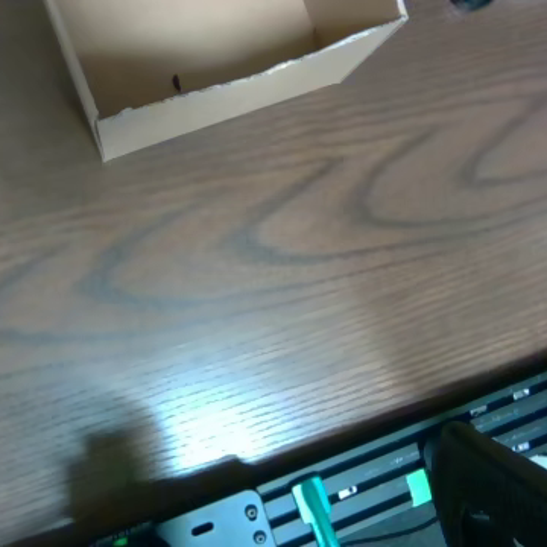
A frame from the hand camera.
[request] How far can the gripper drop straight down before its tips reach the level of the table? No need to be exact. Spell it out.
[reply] Ten inches.
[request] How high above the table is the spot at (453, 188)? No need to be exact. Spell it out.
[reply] Zero inches.
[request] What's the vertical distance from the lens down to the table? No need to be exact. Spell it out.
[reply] Fourteen inches.
